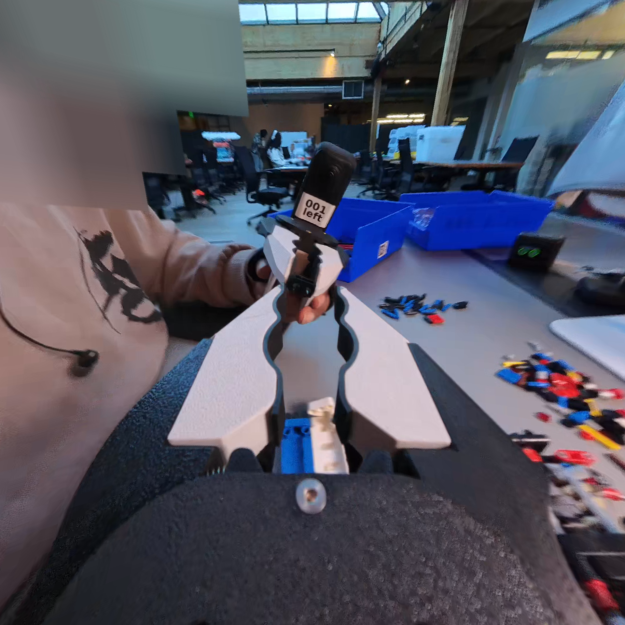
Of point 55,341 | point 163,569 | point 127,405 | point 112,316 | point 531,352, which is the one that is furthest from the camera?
point 531,352

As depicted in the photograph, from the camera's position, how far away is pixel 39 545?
16.2 cm

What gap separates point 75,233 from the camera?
0.823ft

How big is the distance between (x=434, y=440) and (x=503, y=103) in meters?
7.166

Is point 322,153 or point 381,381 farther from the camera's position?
point 322,153

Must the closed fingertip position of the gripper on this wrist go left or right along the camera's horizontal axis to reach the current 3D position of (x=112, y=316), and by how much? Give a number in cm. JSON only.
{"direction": "left", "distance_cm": 20.1}

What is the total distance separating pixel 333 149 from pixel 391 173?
482.4 cm

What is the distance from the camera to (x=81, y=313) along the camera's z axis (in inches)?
9.05

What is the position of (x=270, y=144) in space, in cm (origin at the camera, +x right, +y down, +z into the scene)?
(-68.2, -273.6, 427.5)

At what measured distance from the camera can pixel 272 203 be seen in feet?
11.600

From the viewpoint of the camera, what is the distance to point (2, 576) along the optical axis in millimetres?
146

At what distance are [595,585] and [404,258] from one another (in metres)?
0.549

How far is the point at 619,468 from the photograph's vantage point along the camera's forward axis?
0.200m

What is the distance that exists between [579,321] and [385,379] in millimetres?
445

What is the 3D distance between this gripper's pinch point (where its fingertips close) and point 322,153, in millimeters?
175

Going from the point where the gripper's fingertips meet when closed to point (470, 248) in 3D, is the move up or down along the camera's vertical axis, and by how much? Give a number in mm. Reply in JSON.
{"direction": "up", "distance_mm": 142}

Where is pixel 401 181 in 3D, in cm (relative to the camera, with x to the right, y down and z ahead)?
(118.5, -174.6, 350.3)

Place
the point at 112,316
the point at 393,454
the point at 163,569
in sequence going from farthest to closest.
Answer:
the point at 112,316 → the point at 393,454 → the point at 163,569

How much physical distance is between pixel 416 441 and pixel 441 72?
6.120 m

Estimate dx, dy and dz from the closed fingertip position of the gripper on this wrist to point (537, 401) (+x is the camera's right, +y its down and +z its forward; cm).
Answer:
(21.9, 10.1, 10.2)

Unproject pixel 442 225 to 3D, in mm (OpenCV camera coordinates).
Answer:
(294, -197, 593)

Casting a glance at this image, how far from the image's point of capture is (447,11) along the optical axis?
453.2 cm

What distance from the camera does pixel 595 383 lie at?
0.272m

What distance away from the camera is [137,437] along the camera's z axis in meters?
0.063

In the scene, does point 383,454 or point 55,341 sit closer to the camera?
point 383,454
